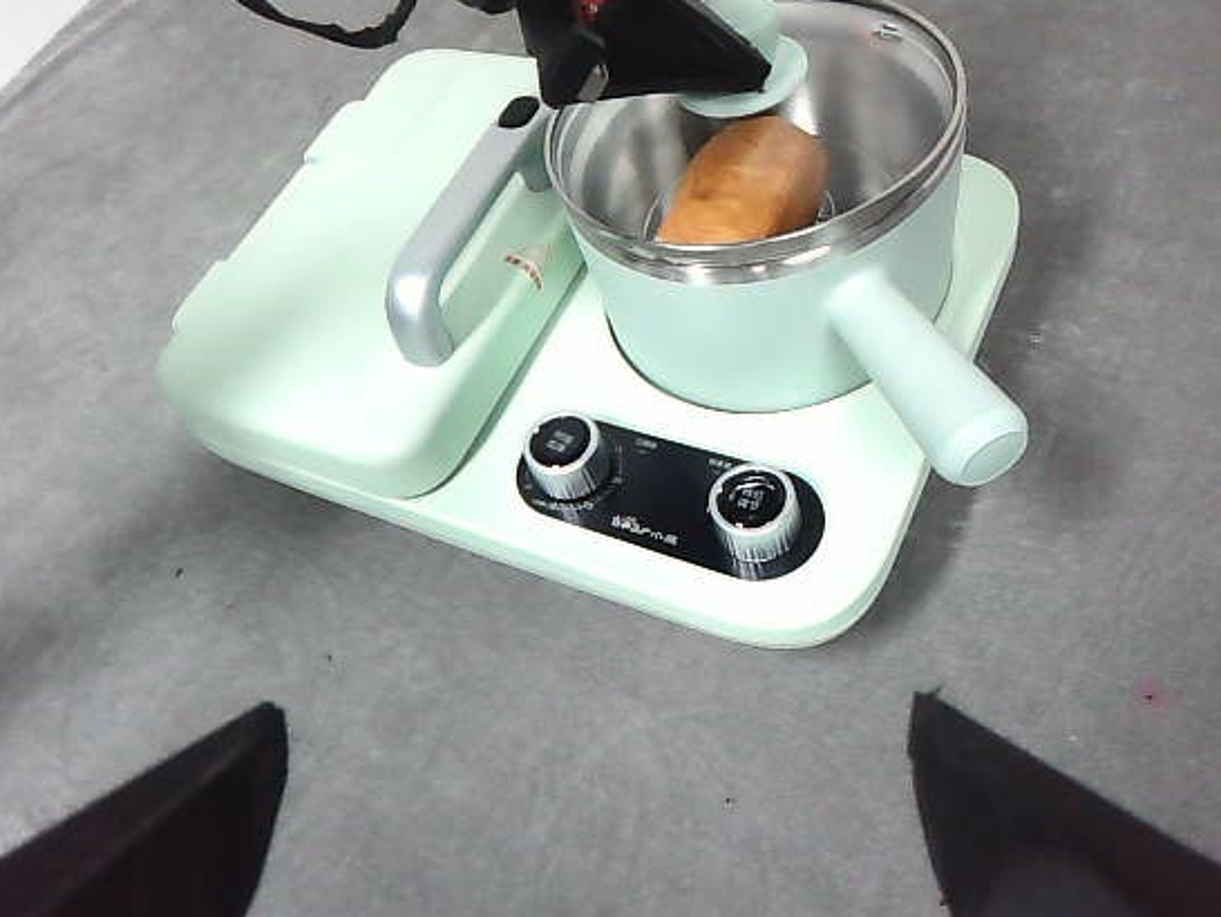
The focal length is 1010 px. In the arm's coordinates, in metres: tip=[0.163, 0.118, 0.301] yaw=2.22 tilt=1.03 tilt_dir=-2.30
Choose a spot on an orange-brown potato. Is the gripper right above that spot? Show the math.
Orange-brown potato: at (754, 182)
Going straight down, the gripper lands: below the picture
Error right in the picture ~ 0.019 m
Error up in the picture ~ 0.264 m
Picture right, in the arm's axes = (cos(yaw), sin(yaw)) = (cos(2.22), sin(2.22)) = (-0.605, 0.797)
Picture up, in the arm's axes = (-sin(yaw), cos(yaw)) = (-0.797, -0.605)
Move = error right * picture right + error up * picture up = 0.019 * (-0.605, 0.797) + 0.264 * (-0.797, -0.605) = (-0.222, -0.145) m
Target = tip + move = (0.163, 0.118) + (-0.222, -0.145) = (-0.059, -0.027) m
Distance to move = sqrt((-0.222)**2 + (-0.145)**2) = 0.265 m
Lined up (within 0.02 m)? 0.265 >= 0.02, so no
